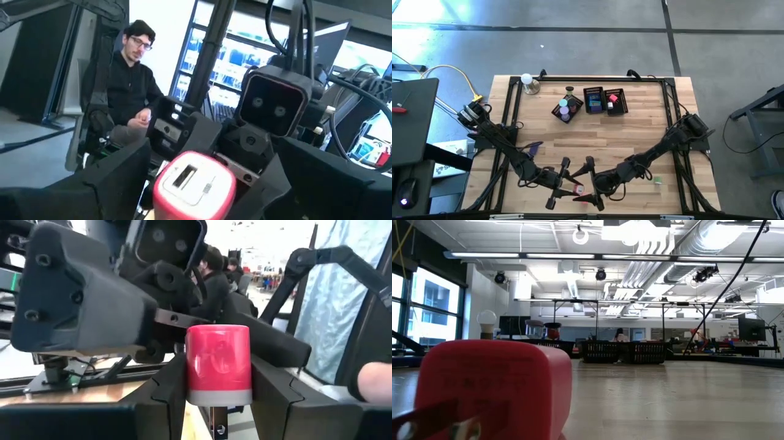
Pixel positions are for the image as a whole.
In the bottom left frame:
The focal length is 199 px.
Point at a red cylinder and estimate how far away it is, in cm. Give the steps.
Pixel: (218, 365)
Opposite edges: (217, 325), (220, 407)
Size in pixels = sqrt((220 - 217)^2 + (407 - 325)^2) = 82 px
Actual size ≈ 3.5 cm
Distance from the camera = focal length * actual size / size in pixels = 199 * 3.5 / 82 = 8.5 cm
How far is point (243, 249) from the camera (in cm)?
378.0
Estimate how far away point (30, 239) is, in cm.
8.5
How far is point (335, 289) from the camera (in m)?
2.144
